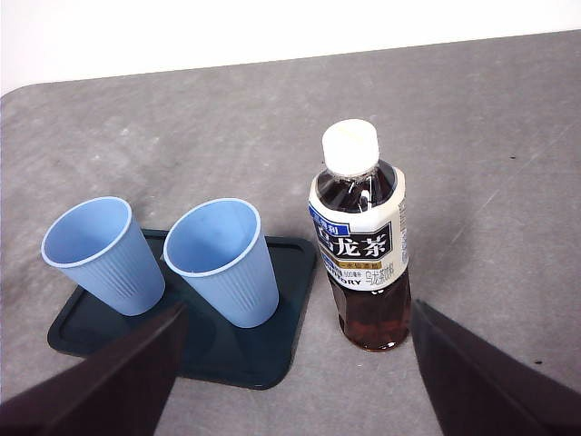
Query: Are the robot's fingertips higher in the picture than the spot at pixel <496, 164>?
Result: No.
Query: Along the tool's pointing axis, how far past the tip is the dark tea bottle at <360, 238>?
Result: Roughly 11.6 centimeters.
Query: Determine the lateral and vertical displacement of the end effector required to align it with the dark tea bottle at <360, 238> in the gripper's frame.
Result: You'd move 3.7 centimeters to the right and 2.7 centimeters down.
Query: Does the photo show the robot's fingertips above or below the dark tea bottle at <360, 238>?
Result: In the photo, the robot's fingertips are below the dark tea bottle at <360, 238>.
